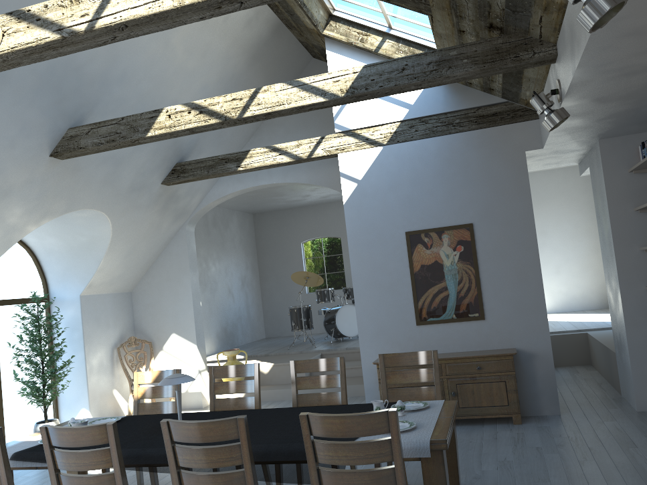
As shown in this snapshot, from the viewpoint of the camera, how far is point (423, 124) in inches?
262

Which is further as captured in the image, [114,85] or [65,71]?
[114,85]

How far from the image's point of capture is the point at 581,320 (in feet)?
33.6

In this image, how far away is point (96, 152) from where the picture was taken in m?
5.70

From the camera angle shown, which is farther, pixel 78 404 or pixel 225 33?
pixel 78 404

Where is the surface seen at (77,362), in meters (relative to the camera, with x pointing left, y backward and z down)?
(3.29, -7.89, 1.61)

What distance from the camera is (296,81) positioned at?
196 inches

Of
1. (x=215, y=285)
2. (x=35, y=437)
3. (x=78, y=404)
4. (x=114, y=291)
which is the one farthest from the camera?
(x=215, y=285)

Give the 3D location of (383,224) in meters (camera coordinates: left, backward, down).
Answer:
(-0.68, -6.72, -0.20)

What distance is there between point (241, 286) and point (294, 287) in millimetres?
1379

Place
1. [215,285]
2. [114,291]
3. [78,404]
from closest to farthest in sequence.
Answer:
1. [78,404]
2. [114,291]
3. [215,285]

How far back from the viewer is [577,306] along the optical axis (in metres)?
12.1

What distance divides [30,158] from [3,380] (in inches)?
126

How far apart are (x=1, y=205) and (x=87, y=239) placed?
2004mm

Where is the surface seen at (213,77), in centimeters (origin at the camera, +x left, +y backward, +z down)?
(126, -684, -190)

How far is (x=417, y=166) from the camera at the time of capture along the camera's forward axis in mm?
6634

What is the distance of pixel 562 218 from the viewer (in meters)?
12.2

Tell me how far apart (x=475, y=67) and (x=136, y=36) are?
254cm

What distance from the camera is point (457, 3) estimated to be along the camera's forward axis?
4435 millimetres

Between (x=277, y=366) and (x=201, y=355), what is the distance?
3.82ft

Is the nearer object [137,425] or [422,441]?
[422,441]

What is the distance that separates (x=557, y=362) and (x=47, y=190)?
7.27 m

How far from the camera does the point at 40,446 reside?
12.8 feet
